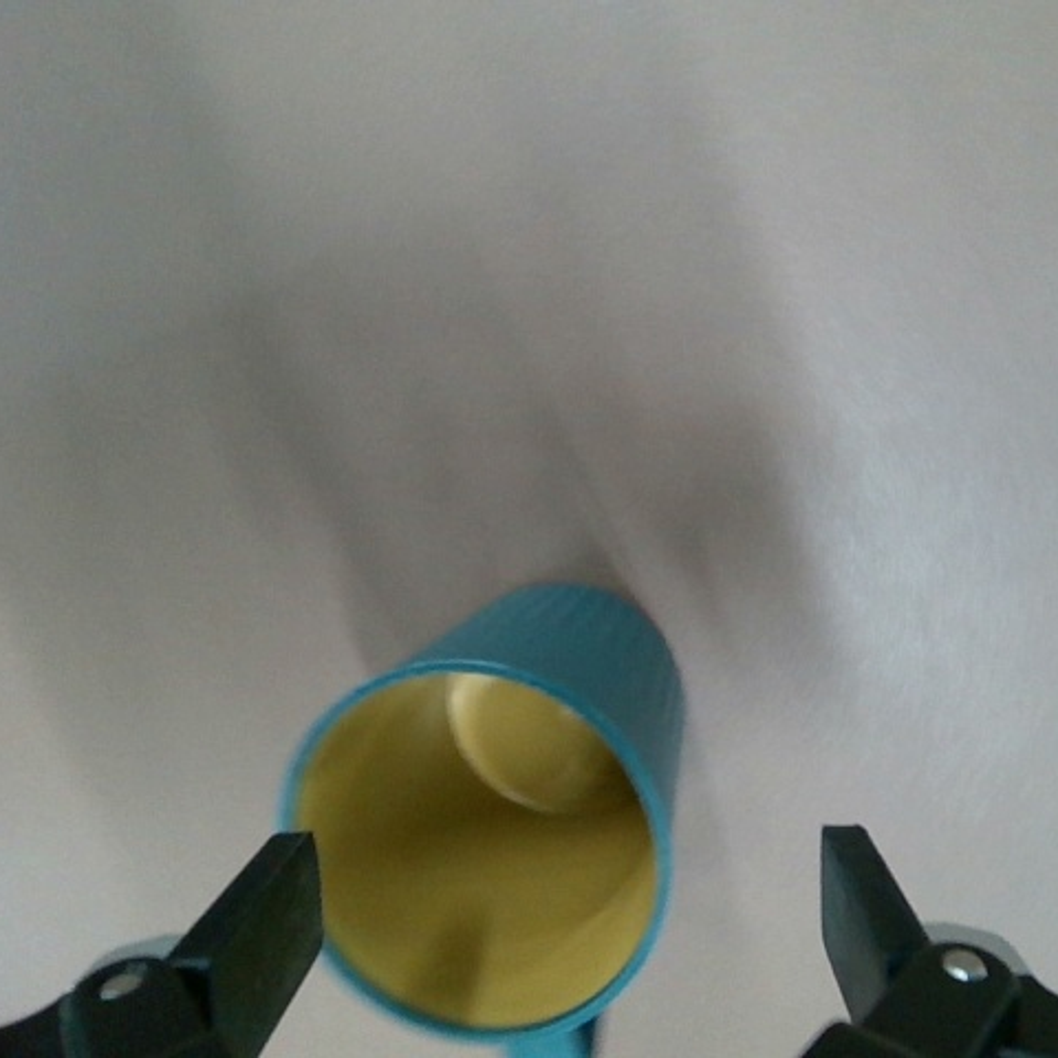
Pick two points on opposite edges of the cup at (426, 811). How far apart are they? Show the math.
True size: about 8.0 cm
Endpoints: (283, 801), (669, 830)
Size in pixels = sqrt((669 - 283)^2 + (830 - 801)^2) = 387 px
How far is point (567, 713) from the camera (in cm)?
24.7
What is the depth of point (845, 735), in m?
0.244
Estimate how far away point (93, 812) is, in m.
0.281
